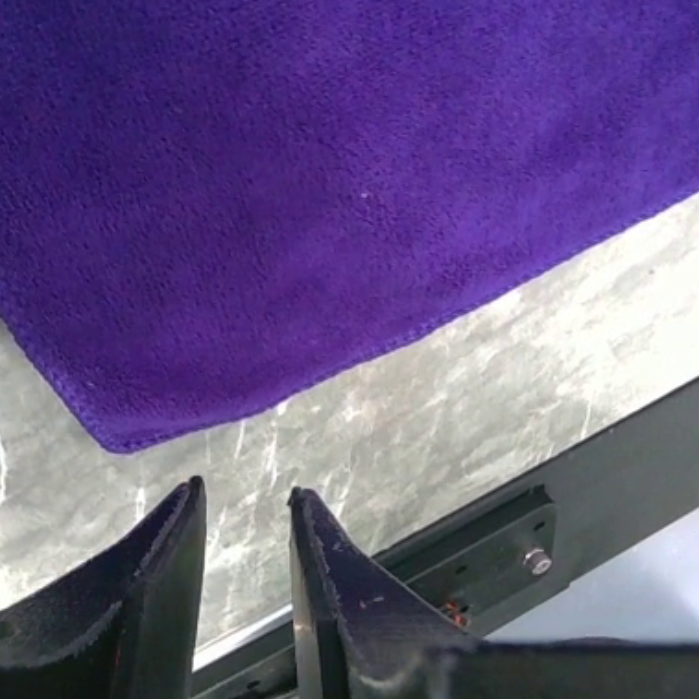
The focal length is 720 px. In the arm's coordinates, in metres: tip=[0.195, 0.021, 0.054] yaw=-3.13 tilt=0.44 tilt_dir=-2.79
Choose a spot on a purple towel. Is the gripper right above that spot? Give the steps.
Purple towel: at (218, 185)
Where the gripper would land: (179, 371)
Error right in the image ≈ 0.013 m
Error up in the image ≈ 0.046 m
Image right, in the arm's axes = (cos(yaw), sin(yaw)) = (cos(-3.13), sin(-3.13)) = (-1.000, -0.012)
Image up, in the arm's axes = (-sin(yaw), cos(yaw)) = (0.012, -1.000)
Move = error right * image right + error up * image up = 0.013 * (-1.000, -0.012) + 0.046 * (0.012, -1.000) = (-0.012, -0.046) m
New position = tip + move = (0.195, 0.021) + (-0.012, -0.046) = (0.183, -0.025) m
Length of the move = sqrt((-0.012)^2 + (-0.046)^2) = 0.048 m
Lined up (within 0.02 m)? 0.048 >= 0.02, so no
